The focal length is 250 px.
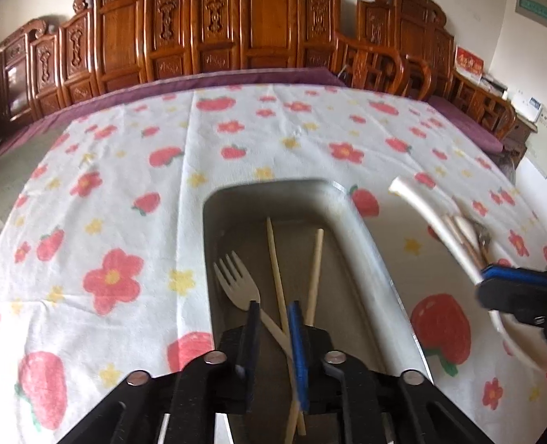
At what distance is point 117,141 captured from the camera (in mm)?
366

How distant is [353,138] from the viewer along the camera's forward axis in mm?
390

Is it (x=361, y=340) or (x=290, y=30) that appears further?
(x=290, y=30)

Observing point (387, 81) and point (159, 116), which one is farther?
point (387, 81)

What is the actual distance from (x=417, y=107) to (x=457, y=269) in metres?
0.563

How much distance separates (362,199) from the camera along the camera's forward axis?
0.290 meters

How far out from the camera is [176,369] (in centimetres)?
15.5

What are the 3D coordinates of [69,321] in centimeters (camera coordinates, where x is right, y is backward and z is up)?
(-18.9, -16.5, -8.6)

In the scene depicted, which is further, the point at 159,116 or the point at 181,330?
the point at 159,116

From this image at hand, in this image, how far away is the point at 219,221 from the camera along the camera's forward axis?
0.703 feet

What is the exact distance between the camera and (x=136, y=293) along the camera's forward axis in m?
0.193

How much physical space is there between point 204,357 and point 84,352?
16.9 cm

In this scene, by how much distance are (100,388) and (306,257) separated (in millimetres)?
214

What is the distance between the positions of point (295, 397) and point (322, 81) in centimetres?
106.8

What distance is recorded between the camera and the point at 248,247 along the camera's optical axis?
0.230 m

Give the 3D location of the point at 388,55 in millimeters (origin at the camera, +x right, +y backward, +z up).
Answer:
(382, -662, 576)

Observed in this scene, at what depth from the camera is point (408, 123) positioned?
484 mm
